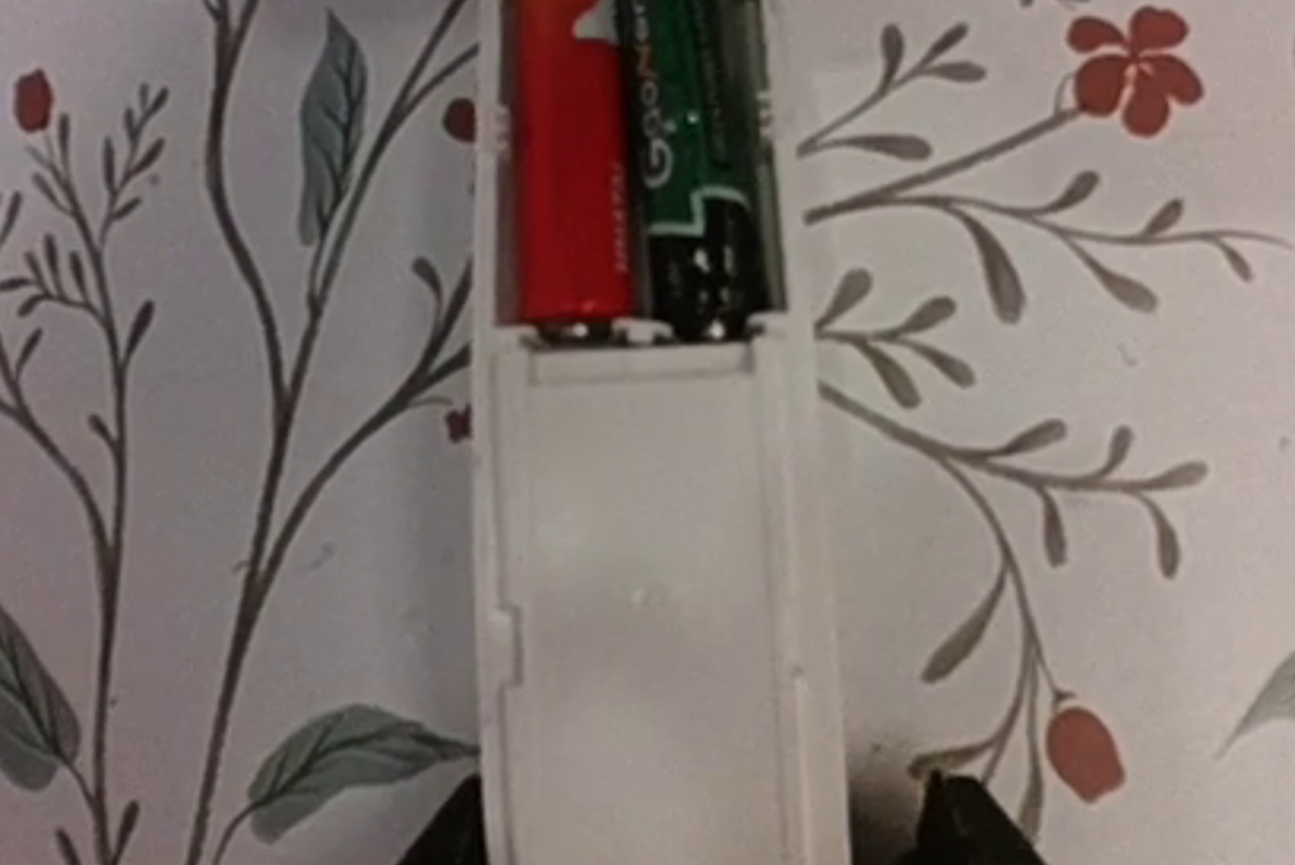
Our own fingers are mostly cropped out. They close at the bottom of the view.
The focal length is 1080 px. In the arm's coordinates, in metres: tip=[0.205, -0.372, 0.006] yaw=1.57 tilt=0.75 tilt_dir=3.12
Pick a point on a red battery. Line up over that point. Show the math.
Red battery: at (577, 283)
Spot straight below the gripper: (722, 823)
Offset right in the picture ≈ -0.012 m
Offset up in the picture ≈ 0.047 m
Picture right, in the arm's axes = (cos(yaw), sin(yaw)) = (cos(1.57), sin(1.57)) = (0.001, 1.000)
Picture up, in the arm's axes = (-sin(yaw), cos(yaw)) = (-1.000, 0.001)
Move = offset right × picture right + offset up × picture up = -0.012 × (0.001, 1.000) + 0.047 × (-1.000, 0.001) = (-0.047, -0.012) m
Target = tip + move = (0.205, -0.372) + (-0.047, -0.012) = (0.158, -0.384) m
Distance to move = √((-0.047)² + (-0.012)²) = 0.049 m
Lined up to begin with (within 0.02 m)? 0.049 ≥ 0.02, so no
